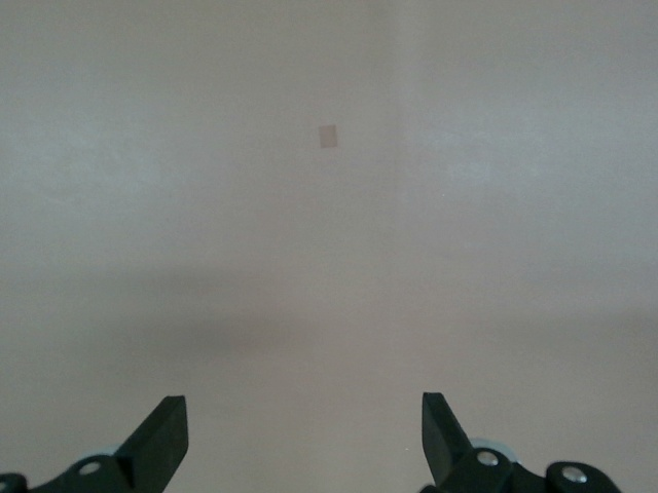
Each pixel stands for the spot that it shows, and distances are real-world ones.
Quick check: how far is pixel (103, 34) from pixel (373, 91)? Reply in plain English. Best guess: 36.9 centimeters.
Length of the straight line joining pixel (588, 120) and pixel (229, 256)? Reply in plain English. Roughly 52.5 centimeters in a straight line.
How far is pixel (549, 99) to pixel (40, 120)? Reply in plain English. I get 69.2 centimeters.
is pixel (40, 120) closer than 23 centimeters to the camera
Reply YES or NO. NO
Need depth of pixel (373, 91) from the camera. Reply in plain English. Depth: 53.3 centimeters.
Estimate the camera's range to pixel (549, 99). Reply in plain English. Its depth is about 53.1 centimeters.
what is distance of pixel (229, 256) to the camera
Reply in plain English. Approximately 56.3 centimeters.
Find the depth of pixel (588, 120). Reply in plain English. The depth is 53.4 centimeters.
